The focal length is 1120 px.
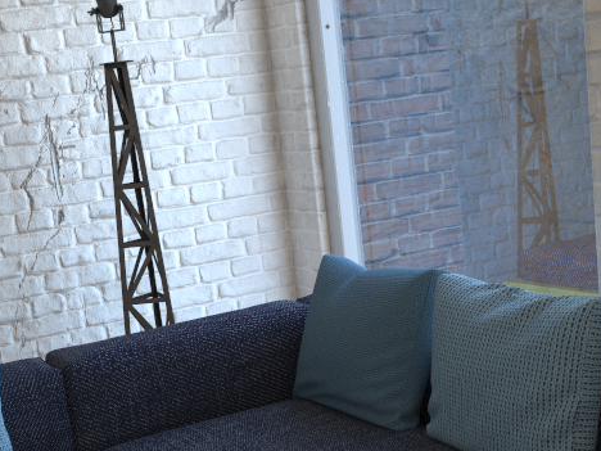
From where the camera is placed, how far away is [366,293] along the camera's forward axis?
2861 millimetres

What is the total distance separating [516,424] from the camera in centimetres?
230

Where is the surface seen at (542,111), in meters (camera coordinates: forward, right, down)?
(3.15, 0.66, -0.31)

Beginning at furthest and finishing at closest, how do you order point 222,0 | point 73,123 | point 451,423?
point 222,0, point 73,123, point 451,423

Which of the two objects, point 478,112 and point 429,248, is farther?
point 429,248

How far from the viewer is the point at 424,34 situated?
140 inches

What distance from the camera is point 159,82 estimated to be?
13.2ft

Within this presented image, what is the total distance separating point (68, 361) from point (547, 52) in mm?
1523

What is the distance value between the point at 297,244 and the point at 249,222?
8.0 inches

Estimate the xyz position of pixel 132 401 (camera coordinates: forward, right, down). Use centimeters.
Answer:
(294, -45, 47)

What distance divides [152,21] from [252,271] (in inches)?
38.8

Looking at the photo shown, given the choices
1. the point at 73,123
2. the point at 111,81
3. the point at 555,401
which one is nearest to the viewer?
the point at 555,401

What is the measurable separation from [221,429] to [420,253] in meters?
1.16

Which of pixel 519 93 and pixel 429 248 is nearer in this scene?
pixel 519 93

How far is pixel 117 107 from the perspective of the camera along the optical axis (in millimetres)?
3958

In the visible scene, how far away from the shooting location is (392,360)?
2.73 meters

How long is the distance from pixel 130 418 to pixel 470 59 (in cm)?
145

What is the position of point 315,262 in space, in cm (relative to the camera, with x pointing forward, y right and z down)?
(418, 5, 14)

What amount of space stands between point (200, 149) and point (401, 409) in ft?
5.59

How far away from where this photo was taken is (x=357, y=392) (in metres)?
2.79

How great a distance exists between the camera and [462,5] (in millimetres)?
3383

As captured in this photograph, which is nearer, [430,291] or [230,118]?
[430,291]

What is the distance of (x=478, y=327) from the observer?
245cm
